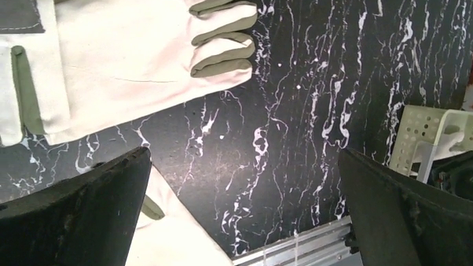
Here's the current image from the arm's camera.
Say whether the cream glove seen at (133, 57) is less than 6.3 inches from the pincer tips. (Y/N) Answer: N
